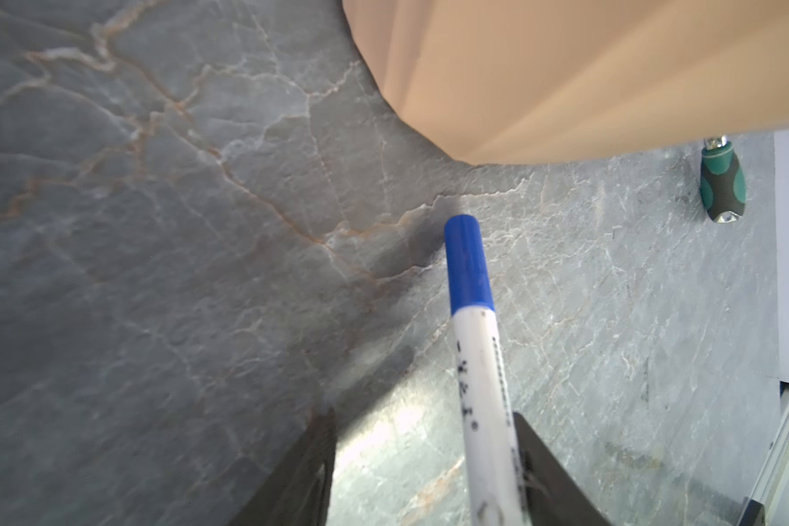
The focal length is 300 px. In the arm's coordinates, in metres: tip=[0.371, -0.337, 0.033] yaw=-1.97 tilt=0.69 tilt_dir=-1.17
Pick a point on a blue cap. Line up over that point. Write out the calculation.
Blue cap: pixel (470, 291)
Spot straight below the gripper: (385, 413)
Gap right in the image ≈ 0.014 m
Gap up in the image ≈ 0.043 m
Image right, in the arm's axes = (cos(yaw), sin(yaw)) = (cos(-1.97), sin(-1.97)) = (-0.389, -0.921)
Image up, in the arm's axes = (-sin(yaw), cos(yaw)) = (0.921, -0.389)
Move = gap right × image right + gap up × image up = 0.014 × (-0.389, -0.921) + 0.043 × (0.921, -0.389) = (0.034, -0.030) m
New position = tip + move = (0.371, -0.337) + (0.034, -0.030) = (0.405, -0.367) m
Distance to move = √(0.034² + (-0.030)²) = 0.045 m
Lined up before the move (within 0.02 m)? 0.045 ≥ 0.02, so no
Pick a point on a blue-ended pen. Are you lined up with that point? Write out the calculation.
Blue-ended pen: pixel (493, 463)
Spot straight below the gripper: (385, 413)
Gap right in the image ≈ 0.003 m
Gap up in the image ≈ 0.008 m, ignoring height (the point only appears below the landing spot because of the viewpoint)
Image right, in the arm's axes = (cos(yaw), sin(yaw)) = (cos(-1.97), sin(-1.97)) = (-0.389, -0.921)
Image up, in the arm's axes = (-sin(yaw), cos(yaw)) = (0.921, -0.389)
Move = gap right × image right + gap up × image up = 0.003 × (-0.389, -0.921) + 0.008 × (0.921, -0.389) = (0.006, -0.006) m
New position = tip + move = (0.371, -0.337) + (0.006, -0.006) = (0.377, -0.343) m
Distance to move = √(0.006² + (-0.006)²) = 0.008 m
Lined up (within 0.02 m)? 0.008 < 0.02, so yes
